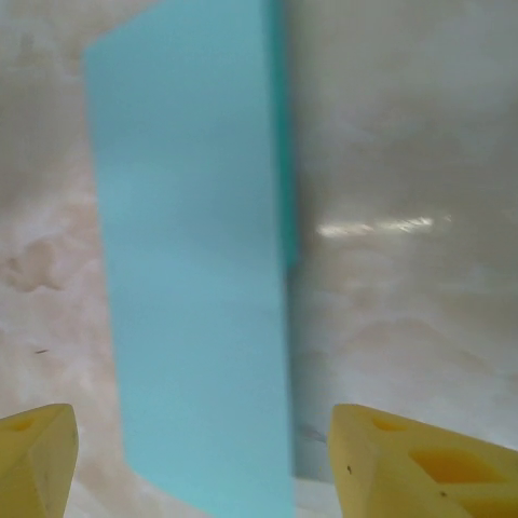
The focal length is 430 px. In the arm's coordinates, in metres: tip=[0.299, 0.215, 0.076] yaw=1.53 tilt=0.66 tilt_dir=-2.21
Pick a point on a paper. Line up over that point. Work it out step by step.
Paper: pixel (190, 270)
Spot straight below the gripper: (305, 348)
Error right in the image ≈ -0.048 m
Error up in the image ≈ 0.025 m
Image right, in the arm's axes = (cos(yaw), sin(yaw)) = (cos(1.53), sin(1.53)) = (0.041, 0.999)
Image up, in the arm's axes = (-sin(yaw), cos(yaw)) = (-0.999, 0.041)
Move = error right · image right + error up · image up = -0.048 · (0.041, 0.999) + 0.025 · (-0.999, 0.041) = (-0.027, -0.047) m
Goal = tip + move = (0.299, 0.215) + (-0.027, -0.047) = (0.272, 0.168) m
Distance to move = √((-0.027)² + (-0.047)²) = 0.054 m
Lined up before moving (within 0.02 m)? 0.054 ≥ 0.02, so no
